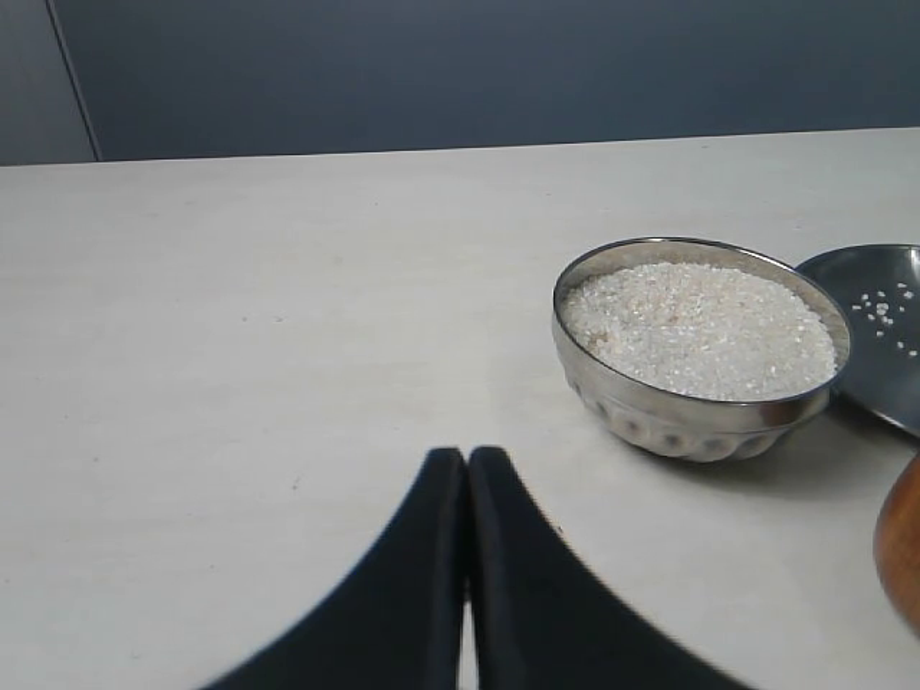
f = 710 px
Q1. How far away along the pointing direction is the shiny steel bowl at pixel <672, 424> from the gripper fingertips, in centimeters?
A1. 15.5

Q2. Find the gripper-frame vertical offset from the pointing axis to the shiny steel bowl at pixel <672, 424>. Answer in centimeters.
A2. 7.3 down

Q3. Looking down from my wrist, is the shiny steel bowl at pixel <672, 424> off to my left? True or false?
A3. false

